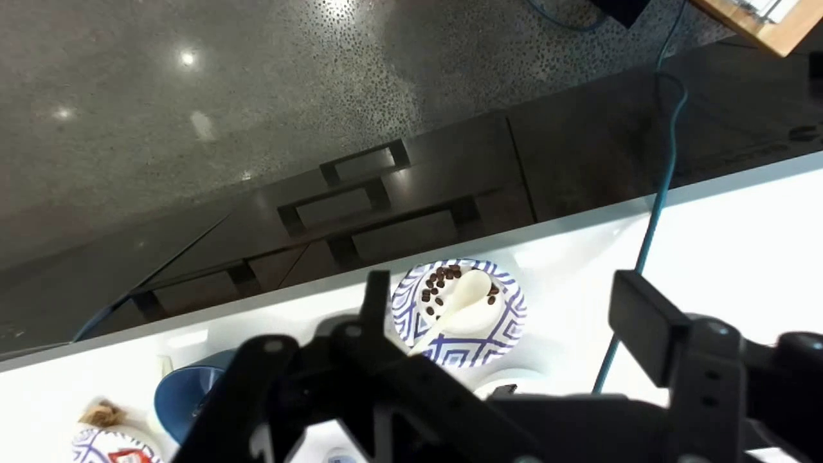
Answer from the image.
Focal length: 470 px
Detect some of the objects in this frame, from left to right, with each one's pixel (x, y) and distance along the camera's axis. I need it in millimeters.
- blue cup: [180, 395]; 630 mm
- white spoon: [474, 285]; 534 mm
- blue patterned plate: [506, 313]; 540 mm

